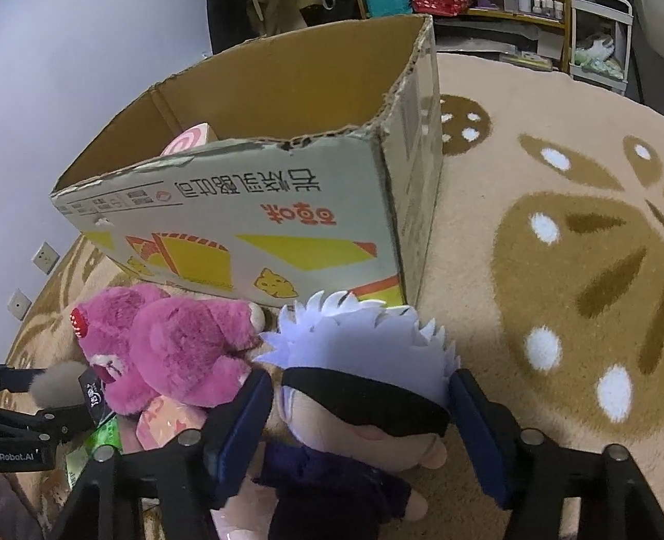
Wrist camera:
### For the spot at pixel x=227, y=318 and the spot at pixel x=368, y=459, whose distance to the camera is larger?
spot at pixel x=227, y=318

### How far off is the spot at pixel x=368, y=459 from the spot at pixel x=535, y=86 in centimeters?
40.9

### Who's closer to the camera, the spot at pixel x=353, y=54 or the spot at pixel x=535, y=86?
spot at pixel x=353, y=54

### Checking: how far is the spot at pixel x=506, y=125 from my camera right now in centimeters?
22.9

### What is the range offset of the spot at pixel x=447, y=46 behind the spot at pixel x=139, y=462 in centimeters?
77.0

